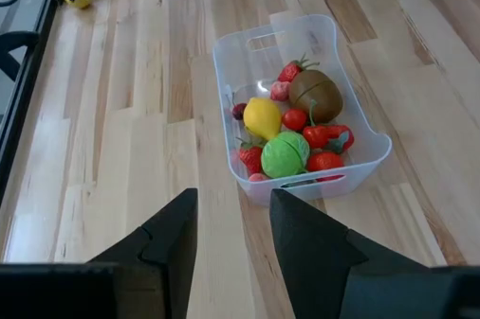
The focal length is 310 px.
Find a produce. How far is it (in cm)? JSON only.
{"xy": [311, 86], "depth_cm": 33.1}
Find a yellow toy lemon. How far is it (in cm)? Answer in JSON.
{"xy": [261, 114], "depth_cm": 34.2}
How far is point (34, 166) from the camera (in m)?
0.425
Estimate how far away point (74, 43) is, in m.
0.547
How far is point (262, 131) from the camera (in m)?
0.340
